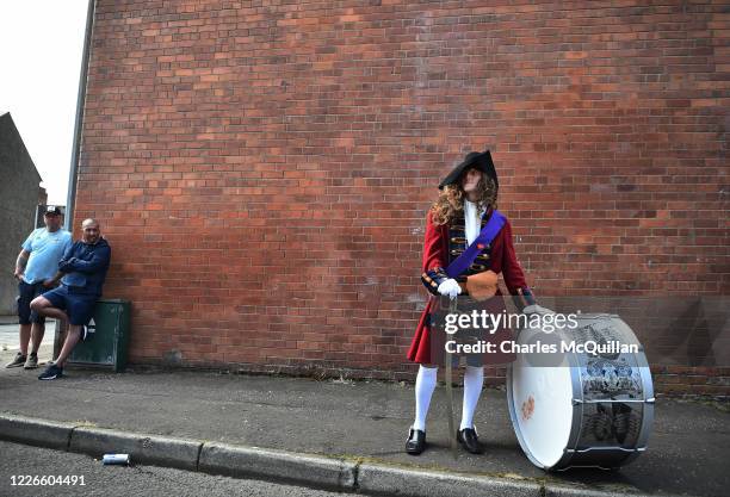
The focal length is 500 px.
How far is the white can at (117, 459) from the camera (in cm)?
334.4
